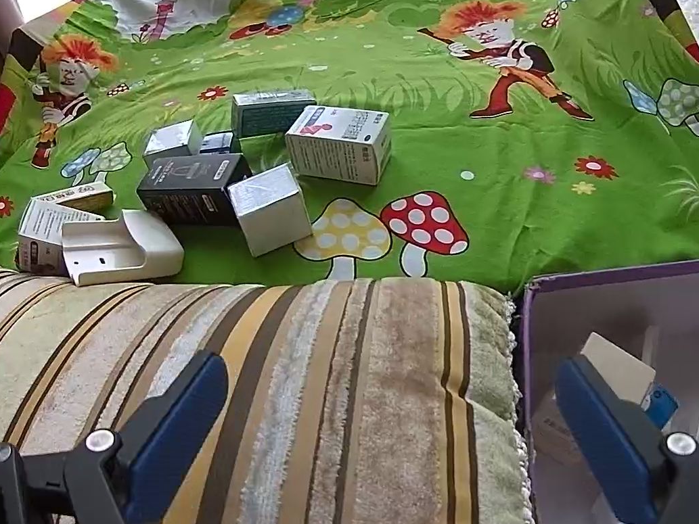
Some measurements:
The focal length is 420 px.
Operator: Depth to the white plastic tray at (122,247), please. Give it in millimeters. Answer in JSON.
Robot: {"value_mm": 258}
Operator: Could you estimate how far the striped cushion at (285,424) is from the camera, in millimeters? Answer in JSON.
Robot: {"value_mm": 125}
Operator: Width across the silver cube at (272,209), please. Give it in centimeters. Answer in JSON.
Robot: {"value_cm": 4.3}
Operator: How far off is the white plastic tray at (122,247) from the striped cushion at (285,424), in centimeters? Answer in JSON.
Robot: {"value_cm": 21.6}
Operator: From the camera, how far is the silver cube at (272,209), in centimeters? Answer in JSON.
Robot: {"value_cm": 24.9}
